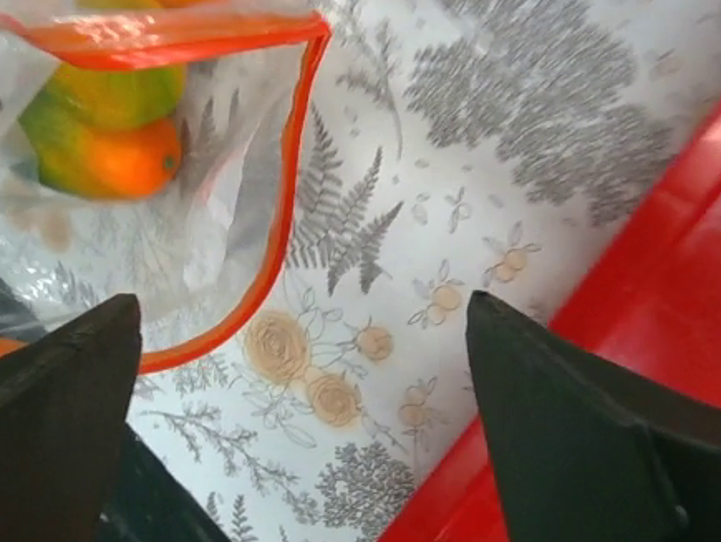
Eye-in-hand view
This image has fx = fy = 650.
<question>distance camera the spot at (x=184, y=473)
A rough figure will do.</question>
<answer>About 387 mm</answer>
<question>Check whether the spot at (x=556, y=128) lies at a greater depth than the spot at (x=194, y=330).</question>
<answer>No</answer>
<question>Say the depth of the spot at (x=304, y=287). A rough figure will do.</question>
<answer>About 338 mm</answer>
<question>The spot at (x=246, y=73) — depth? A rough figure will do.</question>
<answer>About 335 mm</answer>
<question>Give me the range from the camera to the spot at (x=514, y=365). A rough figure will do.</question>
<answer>About 121 mm</answer>
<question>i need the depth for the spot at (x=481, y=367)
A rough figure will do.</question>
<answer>About 144 mm</answer>
